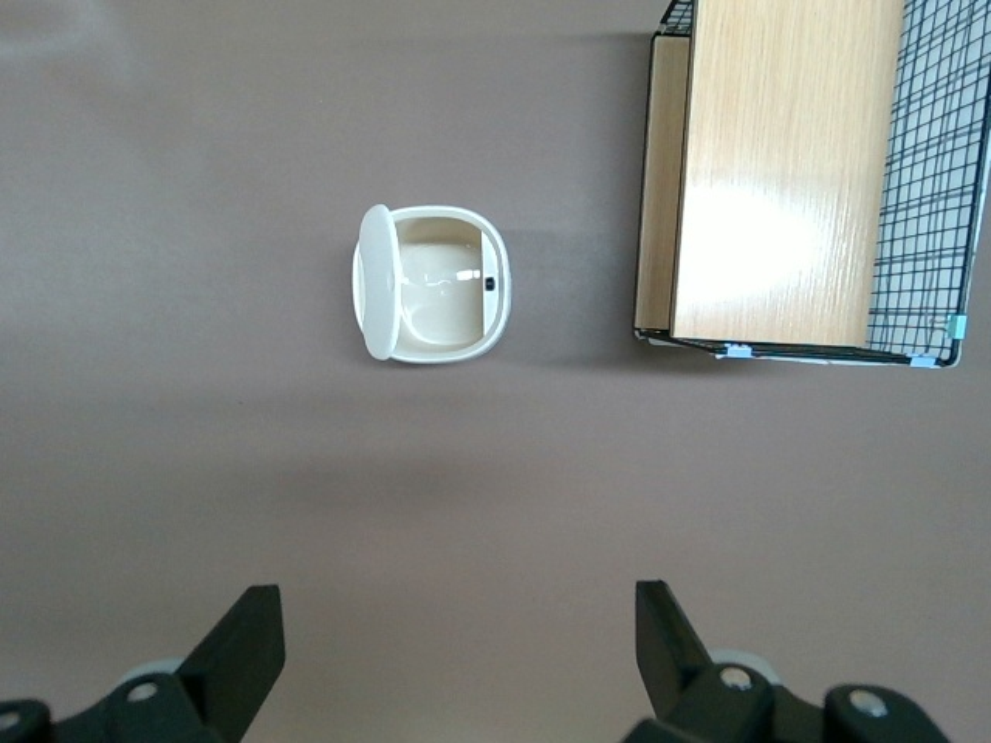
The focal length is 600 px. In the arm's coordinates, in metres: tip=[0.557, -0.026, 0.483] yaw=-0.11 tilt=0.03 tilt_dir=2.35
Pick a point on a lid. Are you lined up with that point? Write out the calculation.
Lid: at (375, 284)
Going straight down, the gripper lands at: (508, 373)
Offset right in the picture ≈ -0.102 m
Offset up in the picture ≈ 0.091 m
Picture right, in the arm's axes = (cos(yaw), sin(yaw)) = (cos(-0.11), sin(-0.11)) = (0.994, -0.110)
Picture up, in the arm's axes = (-sin(yaw), cos(yaw)) = (0.110, 0.994)
Move = offset right * picture right + offset up * picture up = -0.102 * (0.994, -0.110) + 0.091 * (0.110, 0.994) = (-0.091, 0.102) m
Target = tip + move = (0.557, -0.026) + (-0.091, 0.102) = (0.466, 0.076) m
Distance to move = sqrt((-0.091)^2 + 0.102^2) = 0.137 m
Lined up (within 0.02 m)? 0.137 >= 0.02, so no
